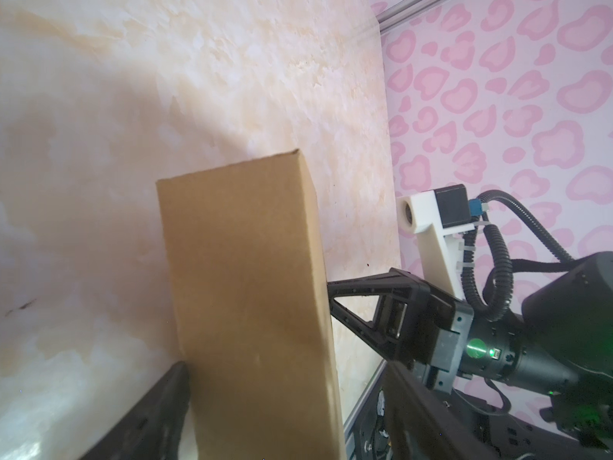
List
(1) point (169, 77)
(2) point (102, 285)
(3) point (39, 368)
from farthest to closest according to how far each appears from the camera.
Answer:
(1) point (169, 77)
(2) point (102, 285)
(3) point (39, 368)

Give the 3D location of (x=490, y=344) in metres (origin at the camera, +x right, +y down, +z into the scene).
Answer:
(0.144, 0.084, 0.215)

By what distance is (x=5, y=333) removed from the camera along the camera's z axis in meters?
0.097

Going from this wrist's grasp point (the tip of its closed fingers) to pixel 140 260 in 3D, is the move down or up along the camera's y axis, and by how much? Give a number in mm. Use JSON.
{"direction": "up", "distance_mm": 34}

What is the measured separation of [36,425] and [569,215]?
809mm

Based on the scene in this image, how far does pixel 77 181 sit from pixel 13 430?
0.341ft

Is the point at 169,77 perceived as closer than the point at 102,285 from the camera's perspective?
No

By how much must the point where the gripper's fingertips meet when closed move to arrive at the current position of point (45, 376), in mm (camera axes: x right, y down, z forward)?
(-109, 11, 12)

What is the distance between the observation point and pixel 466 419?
360 mm

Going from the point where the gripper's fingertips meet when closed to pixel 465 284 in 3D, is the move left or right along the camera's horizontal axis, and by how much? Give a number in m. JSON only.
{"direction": "right", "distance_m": 0.144}

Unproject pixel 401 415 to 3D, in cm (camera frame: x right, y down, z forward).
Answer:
(3.0, 5.5, 8.5)

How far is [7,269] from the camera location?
0.098 meters

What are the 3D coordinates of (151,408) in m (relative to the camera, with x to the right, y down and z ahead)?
(-0.043, 0.046, 0.068)

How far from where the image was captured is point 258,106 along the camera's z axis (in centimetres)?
24.5

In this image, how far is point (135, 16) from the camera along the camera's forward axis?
0.151m

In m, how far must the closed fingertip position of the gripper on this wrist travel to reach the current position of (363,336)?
0.148

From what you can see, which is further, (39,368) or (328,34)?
(328,34)

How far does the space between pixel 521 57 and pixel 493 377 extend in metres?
0.655

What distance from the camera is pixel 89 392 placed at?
4.68 inches

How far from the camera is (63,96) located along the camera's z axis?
0.388 feet

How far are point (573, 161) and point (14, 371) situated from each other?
0.823 m

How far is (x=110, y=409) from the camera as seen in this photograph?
12.6 cm

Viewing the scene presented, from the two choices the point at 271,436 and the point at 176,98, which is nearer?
the point at 271,436

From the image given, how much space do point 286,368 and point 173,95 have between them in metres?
0.176

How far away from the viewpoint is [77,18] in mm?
126

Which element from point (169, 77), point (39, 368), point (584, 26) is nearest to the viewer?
point (39, 368)
